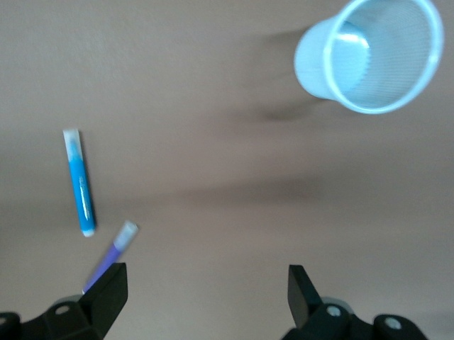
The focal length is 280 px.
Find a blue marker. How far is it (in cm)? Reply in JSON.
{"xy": [72, 134], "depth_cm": 31.1}
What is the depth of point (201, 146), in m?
0.325
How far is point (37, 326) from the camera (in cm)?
10.2
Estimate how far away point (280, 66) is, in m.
0.299
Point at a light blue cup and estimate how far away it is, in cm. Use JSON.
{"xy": [369, 58], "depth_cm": 29.3}
